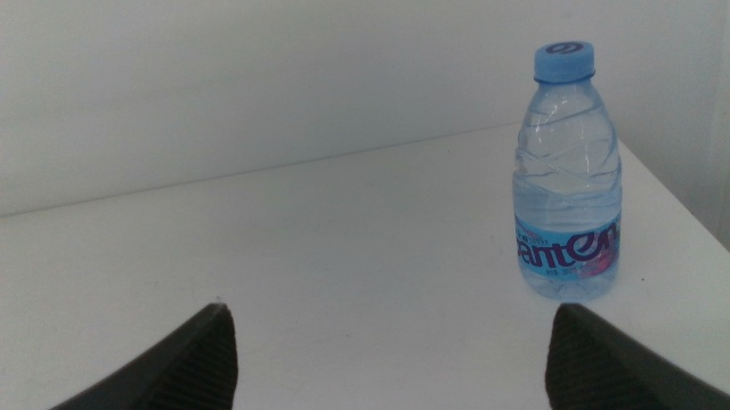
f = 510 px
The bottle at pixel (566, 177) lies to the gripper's right.
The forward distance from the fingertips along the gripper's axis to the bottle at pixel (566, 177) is 18.7 centimeters.
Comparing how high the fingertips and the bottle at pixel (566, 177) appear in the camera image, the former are lower.
